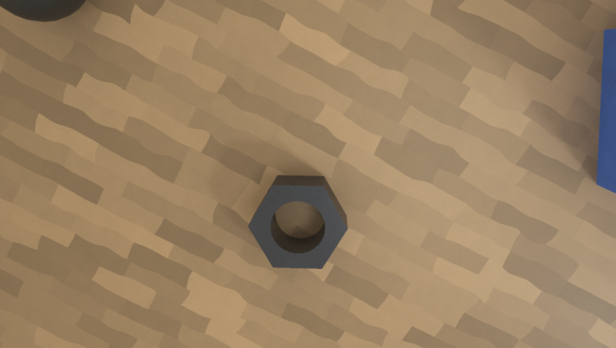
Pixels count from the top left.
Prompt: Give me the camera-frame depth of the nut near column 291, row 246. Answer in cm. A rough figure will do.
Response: approx. 24cm

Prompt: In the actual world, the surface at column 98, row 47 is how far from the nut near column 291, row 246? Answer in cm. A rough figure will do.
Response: approx. 13cm

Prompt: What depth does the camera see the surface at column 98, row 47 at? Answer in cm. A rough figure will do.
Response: approx. 23cm

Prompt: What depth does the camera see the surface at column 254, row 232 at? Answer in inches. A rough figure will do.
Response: approx. 9in

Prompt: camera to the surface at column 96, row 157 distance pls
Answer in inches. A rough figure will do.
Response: approx. 10in

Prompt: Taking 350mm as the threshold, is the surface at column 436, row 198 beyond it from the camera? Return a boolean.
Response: false

